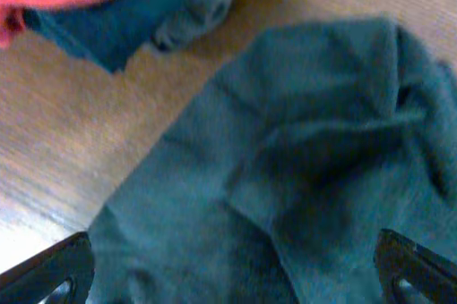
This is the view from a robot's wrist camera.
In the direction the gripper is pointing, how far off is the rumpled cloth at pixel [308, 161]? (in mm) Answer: 76 mm
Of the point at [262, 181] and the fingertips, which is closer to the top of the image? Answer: the point at [262, 181]
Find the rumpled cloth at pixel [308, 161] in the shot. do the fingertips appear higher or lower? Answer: lower
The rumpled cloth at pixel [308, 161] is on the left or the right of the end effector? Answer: right
